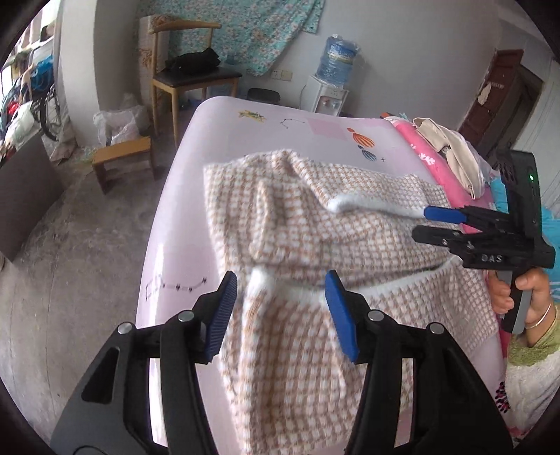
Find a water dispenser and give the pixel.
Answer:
(329, 88)

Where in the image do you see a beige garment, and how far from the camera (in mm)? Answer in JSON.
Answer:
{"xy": [452, 147], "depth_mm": 518}

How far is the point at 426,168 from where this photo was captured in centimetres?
48.2

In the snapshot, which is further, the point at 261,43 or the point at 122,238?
the point at 261,43

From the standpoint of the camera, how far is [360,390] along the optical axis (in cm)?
16.2

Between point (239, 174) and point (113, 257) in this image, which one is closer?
point (239, 174)

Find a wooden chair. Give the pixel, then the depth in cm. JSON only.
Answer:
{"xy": [181, 80], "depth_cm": 75.4}

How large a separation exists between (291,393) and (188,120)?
5.061 feet

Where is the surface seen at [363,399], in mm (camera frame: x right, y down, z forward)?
(22, 47, 40)

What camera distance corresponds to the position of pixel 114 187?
0.806 metres

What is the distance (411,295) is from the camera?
0.213 meters

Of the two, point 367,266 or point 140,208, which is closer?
point 367,266

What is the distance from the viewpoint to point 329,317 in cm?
19.8

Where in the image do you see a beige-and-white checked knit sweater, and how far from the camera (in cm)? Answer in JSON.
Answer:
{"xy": [287, 217], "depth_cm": 25.6}

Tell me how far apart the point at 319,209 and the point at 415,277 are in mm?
160

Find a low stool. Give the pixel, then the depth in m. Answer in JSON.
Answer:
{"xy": [123, 154], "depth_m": 0.706}

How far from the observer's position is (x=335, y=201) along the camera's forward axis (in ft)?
0.851

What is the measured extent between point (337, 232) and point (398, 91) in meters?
2.223

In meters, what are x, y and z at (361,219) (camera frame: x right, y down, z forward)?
(0.106, -0.004, 0.272)

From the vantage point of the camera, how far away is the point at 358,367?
17.8 cm

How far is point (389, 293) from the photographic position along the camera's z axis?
21.7 cm

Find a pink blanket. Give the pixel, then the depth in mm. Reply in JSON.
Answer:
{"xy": [431, 158], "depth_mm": 514}

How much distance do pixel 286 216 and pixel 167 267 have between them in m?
0.152
